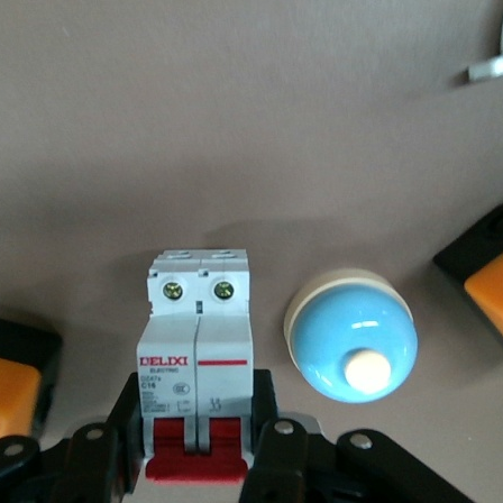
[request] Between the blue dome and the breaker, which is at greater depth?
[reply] blue dome
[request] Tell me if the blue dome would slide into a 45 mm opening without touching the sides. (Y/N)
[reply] N
